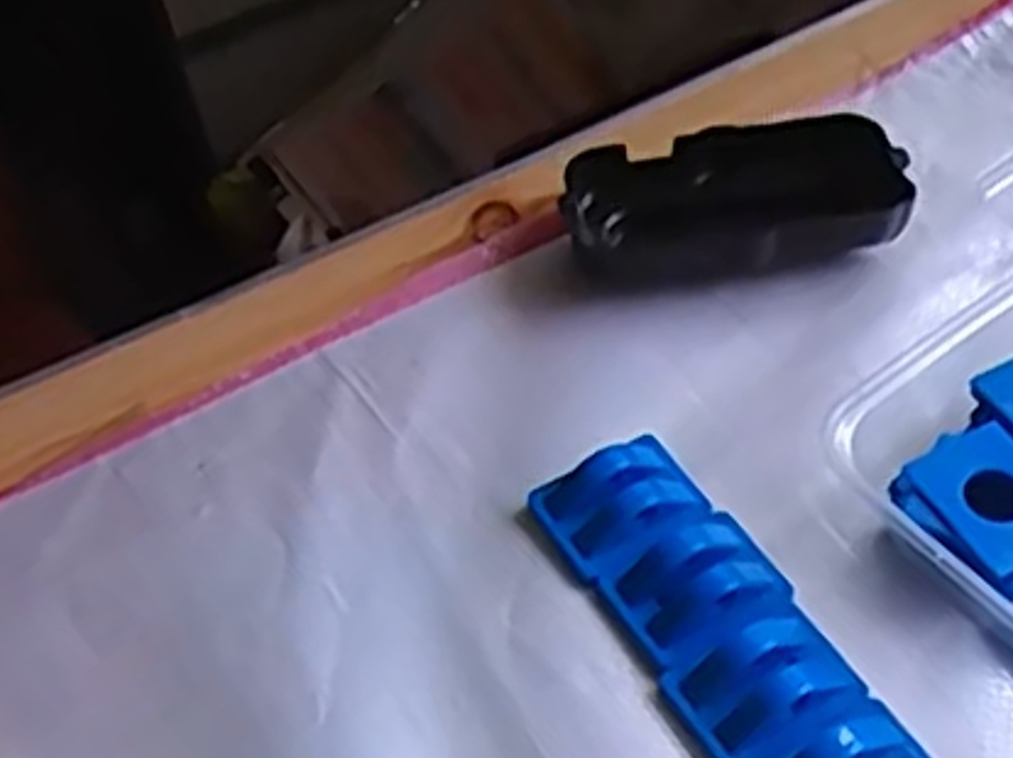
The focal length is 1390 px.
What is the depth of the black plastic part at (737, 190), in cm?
46.3
